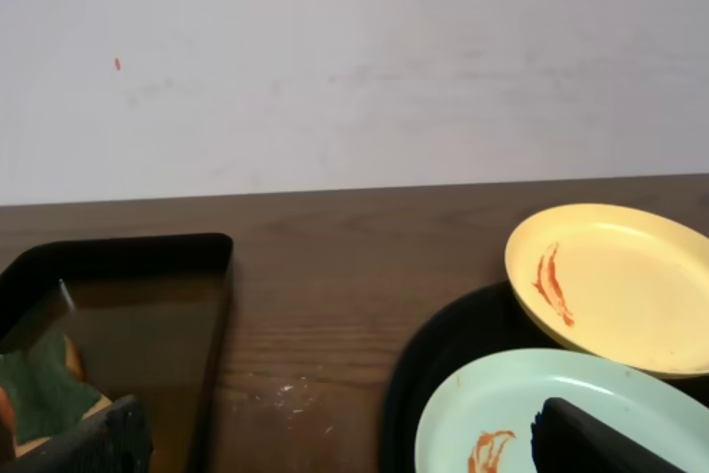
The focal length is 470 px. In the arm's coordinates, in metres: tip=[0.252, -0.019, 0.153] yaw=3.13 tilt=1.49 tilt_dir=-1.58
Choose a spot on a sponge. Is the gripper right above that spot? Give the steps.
Sponge: at (35, 389)
Going straight down, the gripper lands: below the picture
Offset right in the picture ≈ -0.194 m
Offset up in the picture ≈ 0.141 m
Picture right, in the arm's axes = (cos(yaw), sin(yaw)) = (cos(3.13), sin(3.13)) = (-1.000, 0.012)
Picture up, in the arm's axes = (-sin(yaw), cos(yaw)) = (-0.012, -1.000)
Move = offset right × picture right + offset up × picture up = -0.194 × (-1.000, 0.012) + 0.141 × (-0.012, -1.000) = (0.192, -0.143) m
Target = tip + move = (0.252, -0.019) + (0.192, -0.143) = (0.444, -0.162) m
Distance to move = √(0.192² + (-0.143)²) = 0.239 m
Lined up (within 0.02 m)? 0.239 ≥ 0.02, so no
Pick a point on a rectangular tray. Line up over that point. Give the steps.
Rectangular tray: at (125, 250)
Going straight down, the gripper lands: below the picture
Offset right in the picture ≈ -0.199 m
Offset up in the picture ≈ 0.301 m
Picture right, in the arm's axes = (cos(yaw), sin(yaw)) = (cos(3.13), sin(3.13)) = (-1.000, 0.012)
Picture up, in the arm's axes = (-sin(yaw), cos(yaw)) = (-0.012, -1.000)
Move = offset right × picture right + offset up × picture up = -0.199 × (-1.000, 0.012) + 0.301 × (-0.012, -1.000) = (0.195, -0.303) m
Target = tip + move = (0.252, -0.019) + (0.195, -0.303) = (0.447, -0.322) m
Distance to move = √(0.195² + (-0.303)²) = 0.360 m
Lined up to begin with (within 0.02 m)? 0.360 ≥ 0.02, so no
